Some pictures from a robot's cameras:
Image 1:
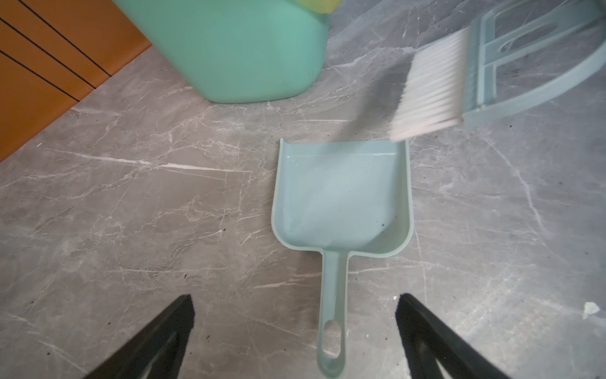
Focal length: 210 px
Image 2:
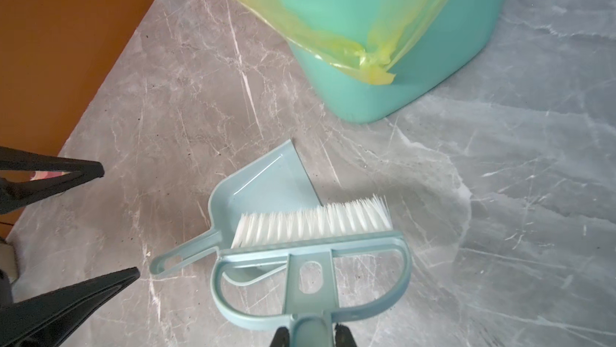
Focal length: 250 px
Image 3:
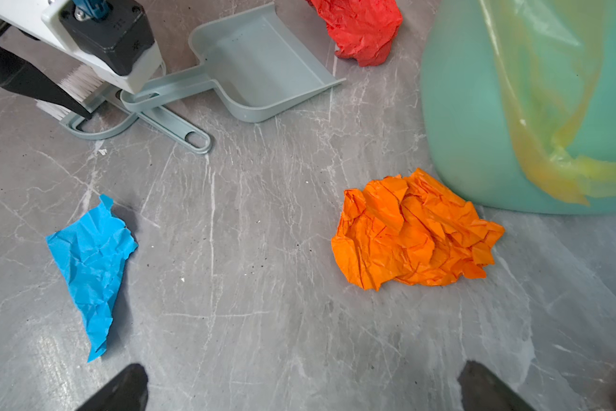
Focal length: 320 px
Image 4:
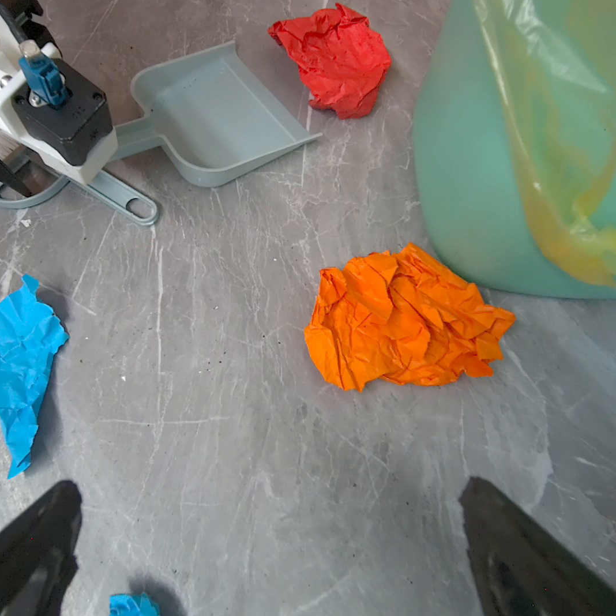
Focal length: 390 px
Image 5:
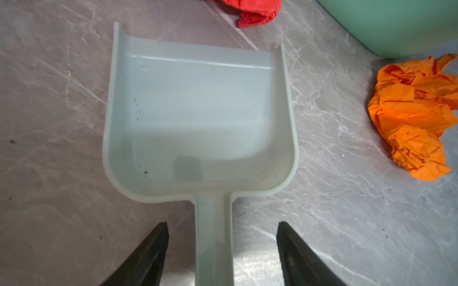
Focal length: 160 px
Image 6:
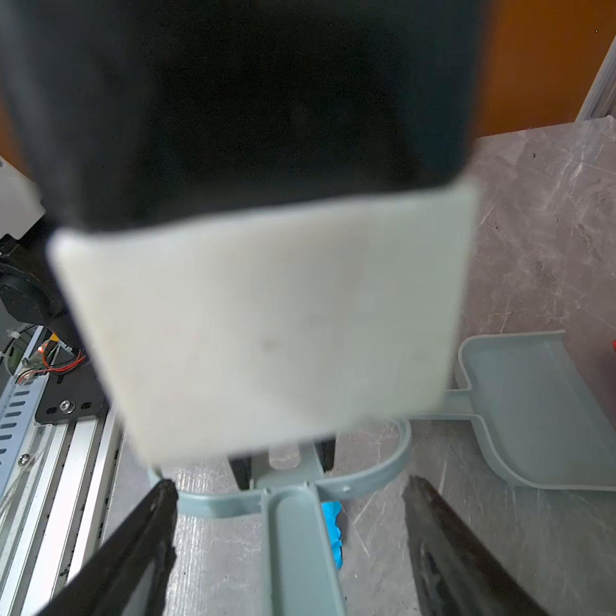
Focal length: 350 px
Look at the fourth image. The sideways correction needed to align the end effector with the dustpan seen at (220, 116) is 4 centimetres left.
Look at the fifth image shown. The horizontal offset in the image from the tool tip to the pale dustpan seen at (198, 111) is 2 centimetres left.
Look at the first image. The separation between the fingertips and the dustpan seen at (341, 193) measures 14 centimetres.
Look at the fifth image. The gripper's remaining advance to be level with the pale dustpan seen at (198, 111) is 6 centimetres.
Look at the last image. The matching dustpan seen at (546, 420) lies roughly 29 centimetres from the fingertips.
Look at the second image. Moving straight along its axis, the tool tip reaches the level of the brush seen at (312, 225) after 6 centimetres.
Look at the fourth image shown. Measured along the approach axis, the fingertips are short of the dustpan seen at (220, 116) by 29 centimetres.
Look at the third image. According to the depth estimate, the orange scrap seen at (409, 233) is 24 centimetres from the camera.
